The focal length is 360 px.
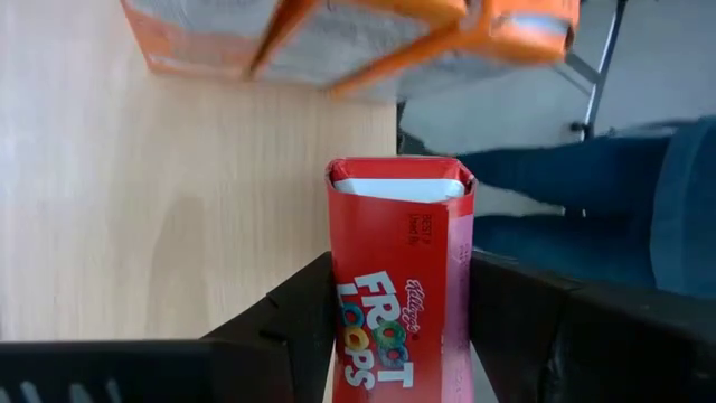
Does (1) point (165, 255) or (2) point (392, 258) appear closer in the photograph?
(2) point (392, 258)

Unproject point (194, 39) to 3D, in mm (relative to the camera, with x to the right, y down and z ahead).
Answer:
(-53, -52, 113)

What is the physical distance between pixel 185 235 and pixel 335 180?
12.7 centimetres

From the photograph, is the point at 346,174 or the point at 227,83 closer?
the point at 346,174

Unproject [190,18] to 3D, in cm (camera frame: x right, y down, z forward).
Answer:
(-4.5, -4.9, 9.4)

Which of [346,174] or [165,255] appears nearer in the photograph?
[346,174]

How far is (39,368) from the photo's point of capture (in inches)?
1.39

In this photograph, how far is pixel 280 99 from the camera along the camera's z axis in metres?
0.198

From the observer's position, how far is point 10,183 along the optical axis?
14.9cm

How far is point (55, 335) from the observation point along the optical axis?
16.0 centimetres

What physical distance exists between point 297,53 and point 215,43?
0.117 ft

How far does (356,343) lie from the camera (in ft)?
0.292

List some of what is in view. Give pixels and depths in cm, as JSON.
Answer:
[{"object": "glossy red cardboard cereal box", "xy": [399, 269], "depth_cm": 8.3}]

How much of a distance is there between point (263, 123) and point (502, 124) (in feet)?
5.142

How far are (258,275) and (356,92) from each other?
0.113 m

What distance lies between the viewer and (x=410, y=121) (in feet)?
4.455

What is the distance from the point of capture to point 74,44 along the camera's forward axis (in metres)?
0.154

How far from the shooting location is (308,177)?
8.26 inches
